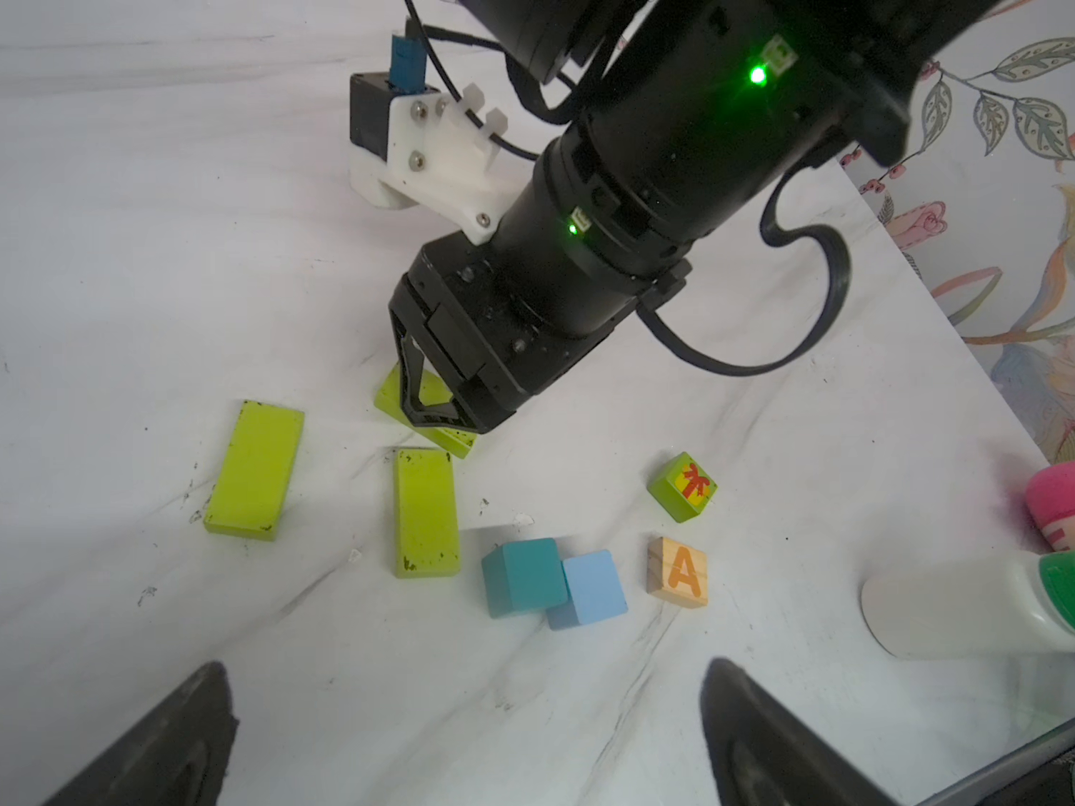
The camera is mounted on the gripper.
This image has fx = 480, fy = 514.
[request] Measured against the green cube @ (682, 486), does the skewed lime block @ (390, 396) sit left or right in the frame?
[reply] Left
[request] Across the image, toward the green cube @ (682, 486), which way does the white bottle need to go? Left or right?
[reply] Left
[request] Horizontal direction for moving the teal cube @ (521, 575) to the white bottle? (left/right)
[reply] Right
